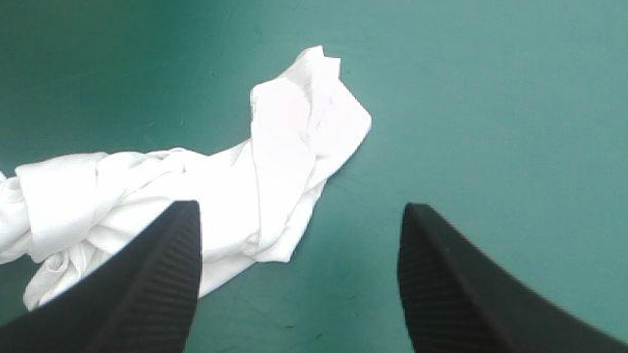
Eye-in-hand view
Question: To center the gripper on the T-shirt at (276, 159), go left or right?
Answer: Easy: left.

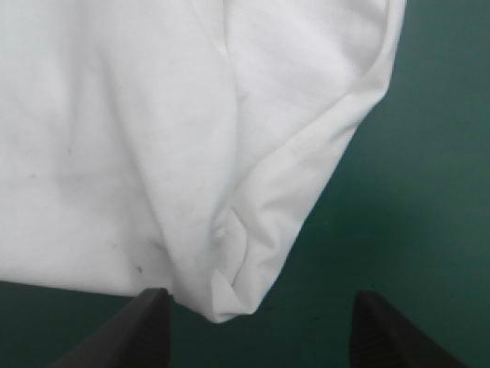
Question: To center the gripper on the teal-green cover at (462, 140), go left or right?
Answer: Easy: right.

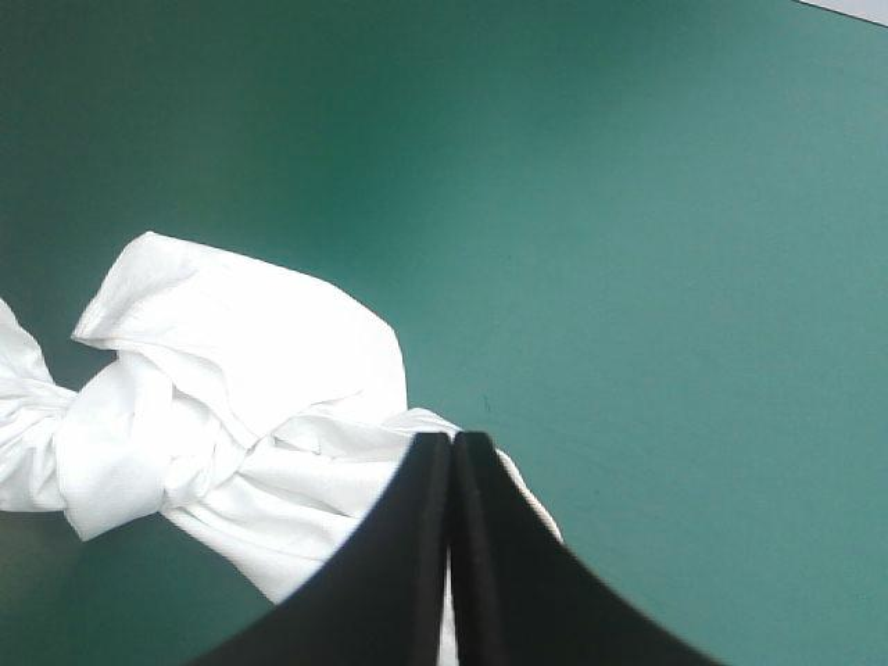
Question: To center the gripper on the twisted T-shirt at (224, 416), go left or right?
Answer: Easy: left.

